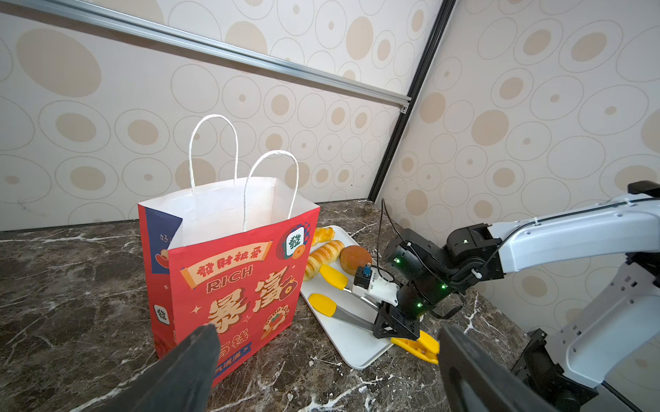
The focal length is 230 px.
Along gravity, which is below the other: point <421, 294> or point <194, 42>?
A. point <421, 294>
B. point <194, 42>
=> A.
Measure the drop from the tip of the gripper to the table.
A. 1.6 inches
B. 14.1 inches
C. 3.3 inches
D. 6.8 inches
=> B.
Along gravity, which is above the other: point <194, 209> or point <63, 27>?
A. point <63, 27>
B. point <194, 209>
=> A.
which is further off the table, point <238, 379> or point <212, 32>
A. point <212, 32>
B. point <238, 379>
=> A.
